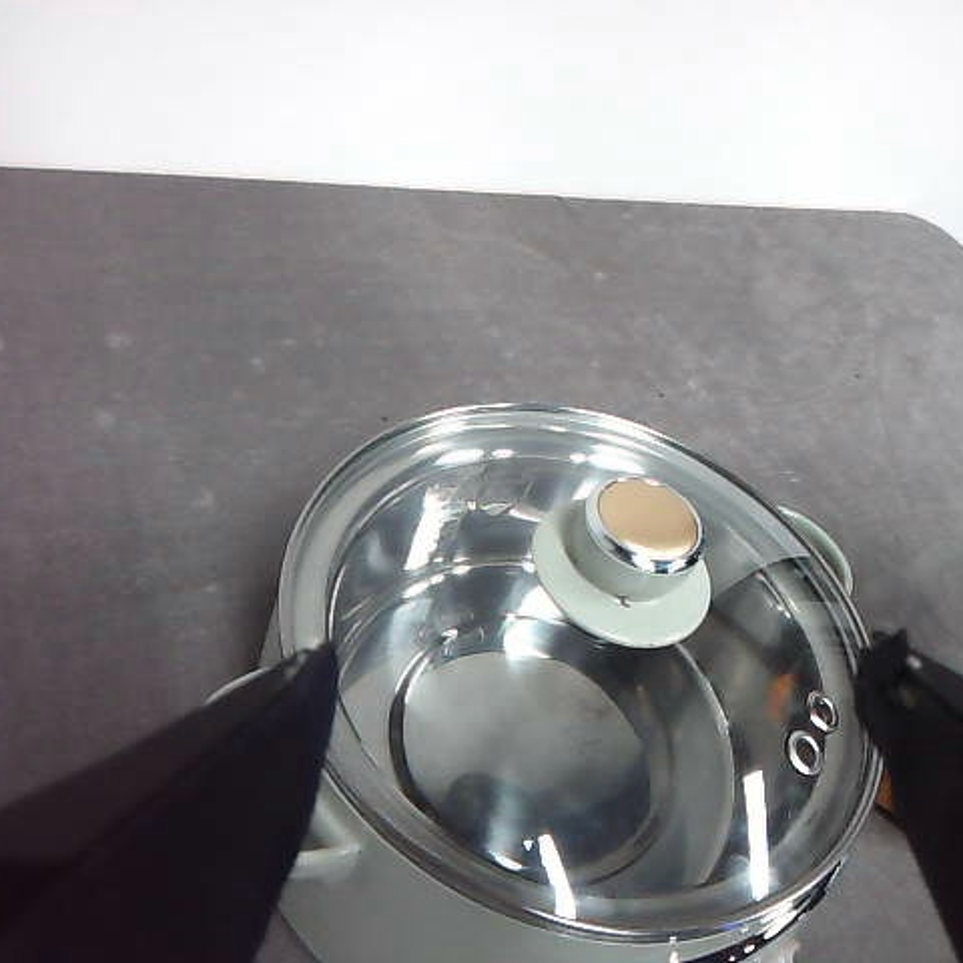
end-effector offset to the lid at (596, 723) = left 0.1 in, down 8.0 in and forward 10.8 in
